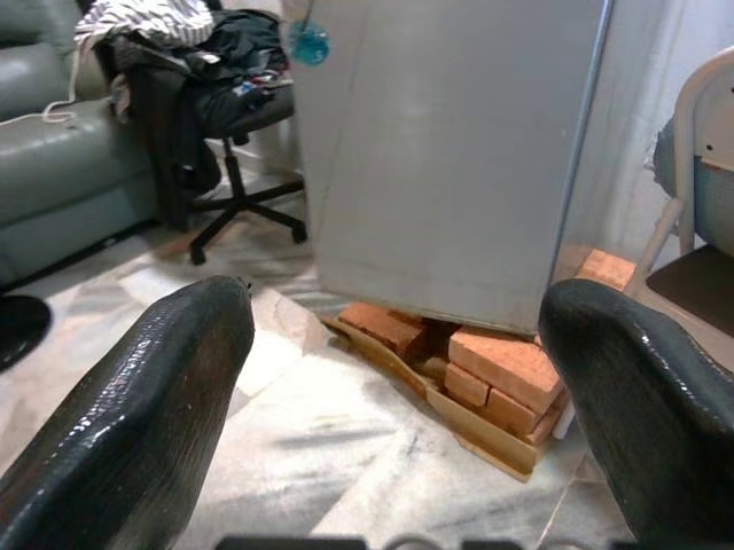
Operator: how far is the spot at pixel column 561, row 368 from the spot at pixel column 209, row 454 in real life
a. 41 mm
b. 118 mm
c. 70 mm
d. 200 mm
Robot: c.
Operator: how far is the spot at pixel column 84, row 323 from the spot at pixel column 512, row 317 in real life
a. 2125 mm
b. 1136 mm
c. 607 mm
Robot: b.
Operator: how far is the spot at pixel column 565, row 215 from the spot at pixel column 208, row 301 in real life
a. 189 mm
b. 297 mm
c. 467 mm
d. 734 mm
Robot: d.
